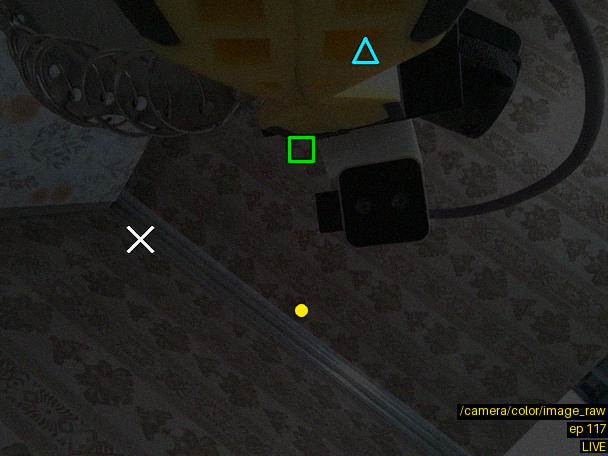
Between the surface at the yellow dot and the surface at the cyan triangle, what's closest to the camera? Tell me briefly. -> The surface at the cyan triangle is nearer the lens.
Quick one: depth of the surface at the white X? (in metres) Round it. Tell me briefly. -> About 0.77 metres from the camera.
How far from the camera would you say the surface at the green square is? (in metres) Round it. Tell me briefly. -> The camera is 0.74 metres from the surface at the green square.
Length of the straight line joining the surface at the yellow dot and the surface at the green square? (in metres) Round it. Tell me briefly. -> Estimated: 0.33 metres.
